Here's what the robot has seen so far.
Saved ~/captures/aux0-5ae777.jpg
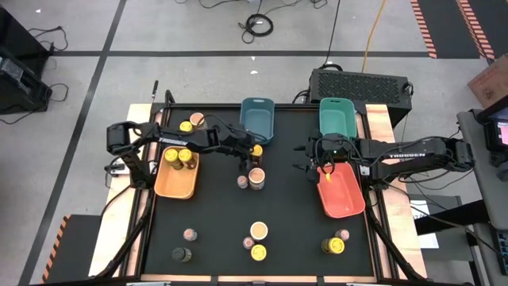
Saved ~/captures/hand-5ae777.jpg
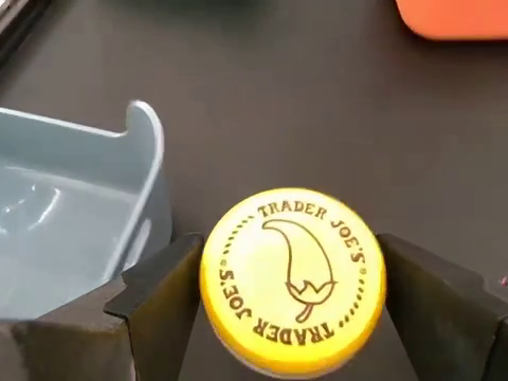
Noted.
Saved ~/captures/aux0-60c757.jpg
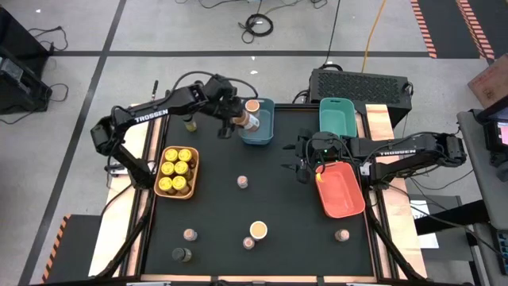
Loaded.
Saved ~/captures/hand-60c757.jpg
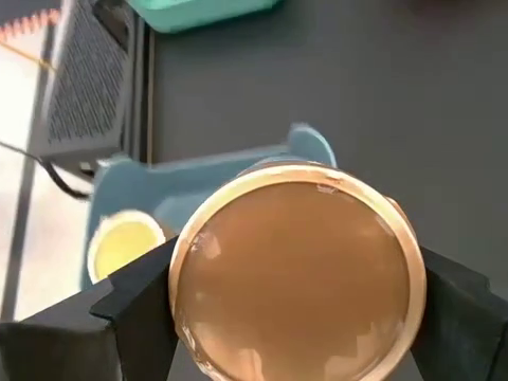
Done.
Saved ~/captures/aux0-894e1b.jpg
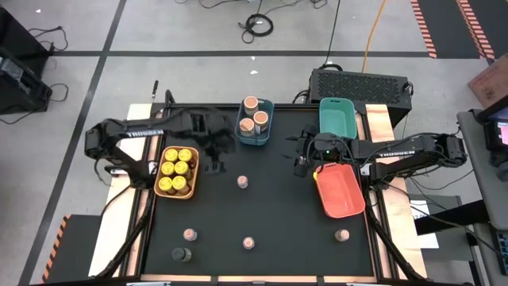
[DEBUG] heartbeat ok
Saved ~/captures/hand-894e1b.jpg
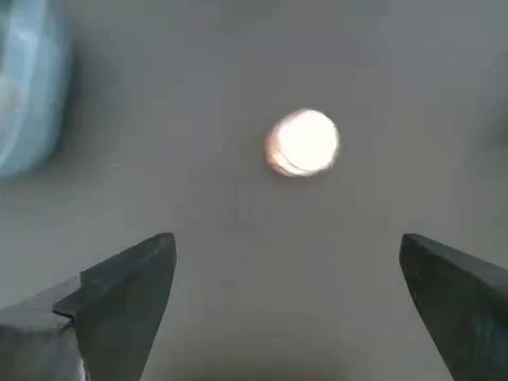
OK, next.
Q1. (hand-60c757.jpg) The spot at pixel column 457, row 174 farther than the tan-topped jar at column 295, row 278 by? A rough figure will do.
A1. The front-to-back separation from the tan-topped jar at column 295, row 278 back to the spot at pixel column 457, row 174 is 0.21 metres.

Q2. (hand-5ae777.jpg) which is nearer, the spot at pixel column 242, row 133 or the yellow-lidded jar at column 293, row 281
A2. Of the spot at pixel column 242, row 133 and the yellow-lidded jar at column 293, row 281, the lower depth value goes to the yellow-lidded jar at column 293, row 281.

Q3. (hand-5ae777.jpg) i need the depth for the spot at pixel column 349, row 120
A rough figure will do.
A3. The spot at pixel column 349, row 120 has a depth from the camera of 0.25 metres.

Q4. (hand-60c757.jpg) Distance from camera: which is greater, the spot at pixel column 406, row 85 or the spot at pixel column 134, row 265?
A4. Of the spot at pixel column 406, row 85 and the spot at pixel column 134, row 265, the camera is farther from the spot at pixel column 406, row 85.

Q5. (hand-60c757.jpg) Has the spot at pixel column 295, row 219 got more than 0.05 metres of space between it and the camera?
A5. yep

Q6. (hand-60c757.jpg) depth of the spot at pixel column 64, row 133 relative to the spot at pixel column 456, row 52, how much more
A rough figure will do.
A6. The front-to-back separation from the spot at pixel column 456, row 52 back to the spot at pixel column 64, row 133 is 0.50 metres.

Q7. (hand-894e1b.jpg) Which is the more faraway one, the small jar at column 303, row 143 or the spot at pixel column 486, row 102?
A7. Given the small jar at column 303, row 143 and the spot at pixel column 486, row 102, the farther one from the lens is the spot at pixel column 486, row 102.

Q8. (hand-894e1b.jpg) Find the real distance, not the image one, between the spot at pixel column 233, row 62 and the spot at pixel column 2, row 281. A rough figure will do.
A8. A string stretched from the spot at pixel column 233, row 62 to the spot at pixel column 2, row 281 would measure 0.23 metres.

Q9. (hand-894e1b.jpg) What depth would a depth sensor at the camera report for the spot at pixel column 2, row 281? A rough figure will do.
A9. Measured from the camera, the spot at pixel column 2, row 281 is 0.24 metres away.

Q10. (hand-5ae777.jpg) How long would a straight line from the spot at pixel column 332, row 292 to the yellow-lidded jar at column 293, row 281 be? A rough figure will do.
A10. The 3D distance between the spot at pixel column 332, row 292 and the yellow-lidded jar at column 293, row 281 comes to 0.01 metres.

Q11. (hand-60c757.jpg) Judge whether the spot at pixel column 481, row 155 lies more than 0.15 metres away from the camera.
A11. yep

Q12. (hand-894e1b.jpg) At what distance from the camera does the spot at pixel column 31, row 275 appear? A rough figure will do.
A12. Measured from the camera, the spot at pixel column 31, row 275 is 0.25 metres away.

